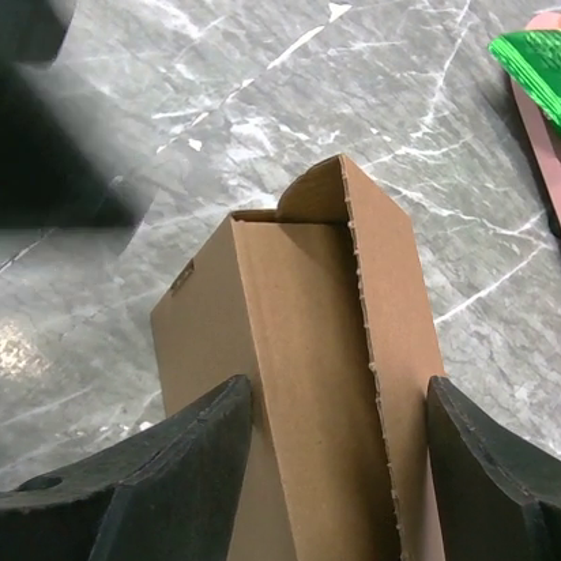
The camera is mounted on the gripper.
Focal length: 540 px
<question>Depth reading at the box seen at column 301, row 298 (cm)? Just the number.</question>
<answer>15.7</answer>
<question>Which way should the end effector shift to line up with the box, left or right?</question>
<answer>left</answer>
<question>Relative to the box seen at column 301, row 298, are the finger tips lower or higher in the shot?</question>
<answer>lower</answer>
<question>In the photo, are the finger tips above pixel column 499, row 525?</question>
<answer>yes</answer>
